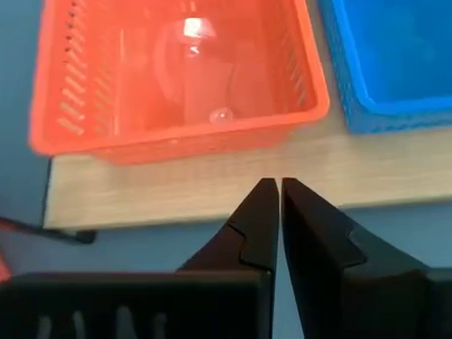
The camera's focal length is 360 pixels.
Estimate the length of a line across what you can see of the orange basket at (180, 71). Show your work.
Actual size ≈ 11.3 cm
Opposite edges: (39, 50), (316, 50)
Apparent size = 316 - 39 = 277 px
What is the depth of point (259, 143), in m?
0.17
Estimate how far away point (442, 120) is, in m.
0.17
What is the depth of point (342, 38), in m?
0.15
